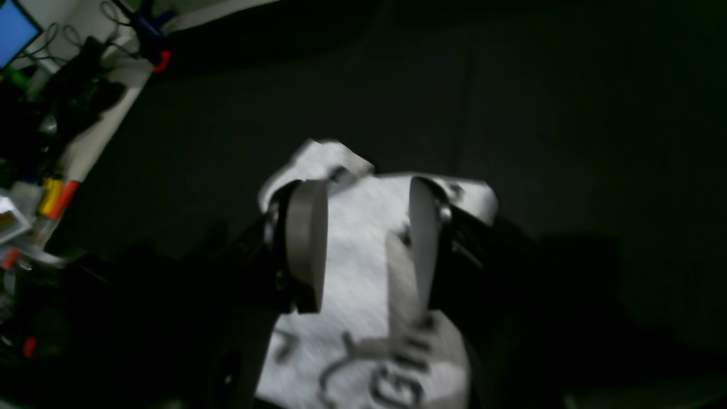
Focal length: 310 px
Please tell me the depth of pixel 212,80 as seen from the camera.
Approximately 50.7 centimetres.
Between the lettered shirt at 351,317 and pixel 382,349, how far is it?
Approximately 3.3 centimetres.
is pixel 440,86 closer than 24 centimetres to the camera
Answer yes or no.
No.
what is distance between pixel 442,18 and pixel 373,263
Approximately 32.2 centimetres.
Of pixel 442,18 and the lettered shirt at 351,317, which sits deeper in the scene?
Pixel 442,18.
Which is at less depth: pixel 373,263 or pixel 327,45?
Pixel 373,263.
